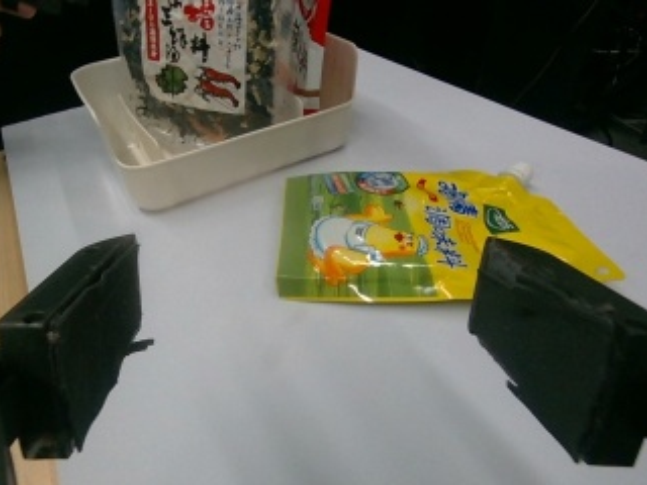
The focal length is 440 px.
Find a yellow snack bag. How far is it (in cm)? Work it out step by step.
Position in the image: (387, 231)
Endpoints: (282, 240), (579, 230)
Apparent size = sqrt((579 - 282)^2 + (240 - 230)^2) = 297 px
Physical size: about 20.1 cm
Distance = focal length * physical size / apparent size = 440 * 20.1 / 297 = 29.8 cm
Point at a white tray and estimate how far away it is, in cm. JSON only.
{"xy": [168, 178], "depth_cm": 34.8}
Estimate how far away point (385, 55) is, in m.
1.55
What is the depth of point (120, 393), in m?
0.25
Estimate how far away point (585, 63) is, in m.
1.29
